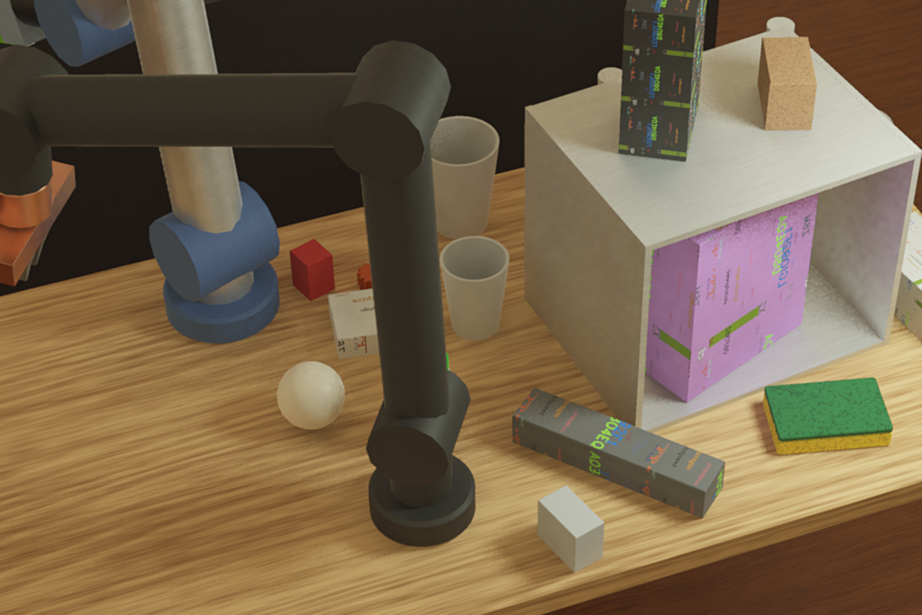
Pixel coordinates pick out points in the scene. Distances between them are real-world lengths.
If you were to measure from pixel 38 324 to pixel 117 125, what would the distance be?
1.736ft

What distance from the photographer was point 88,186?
248.6 centimetres

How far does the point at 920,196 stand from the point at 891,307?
1.597 metres

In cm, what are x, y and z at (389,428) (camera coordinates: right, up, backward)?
(-6.4, -10.7, -181.0)

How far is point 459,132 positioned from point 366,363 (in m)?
0.294

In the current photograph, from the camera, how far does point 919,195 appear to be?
11.800ft

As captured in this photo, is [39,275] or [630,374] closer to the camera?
[630,374]

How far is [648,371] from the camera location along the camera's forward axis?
2051 millimetres

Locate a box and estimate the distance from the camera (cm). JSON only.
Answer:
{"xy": [786, 83], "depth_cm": 191.5}

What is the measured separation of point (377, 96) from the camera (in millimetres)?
1572

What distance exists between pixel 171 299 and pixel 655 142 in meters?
0.541

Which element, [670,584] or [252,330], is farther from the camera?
[670,584]

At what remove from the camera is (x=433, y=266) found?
5.614 feet

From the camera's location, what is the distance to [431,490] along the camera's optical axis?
1879 millimetres

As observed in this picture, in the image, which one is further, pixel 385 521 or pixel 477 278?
pixel 477 278

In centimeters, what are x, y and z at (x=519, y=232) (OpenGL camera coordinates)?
(6.4, 8.2, -223.3)

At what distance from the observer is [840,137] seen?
6.370ft

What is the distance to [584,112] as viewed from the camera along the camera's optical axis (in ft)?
6.489
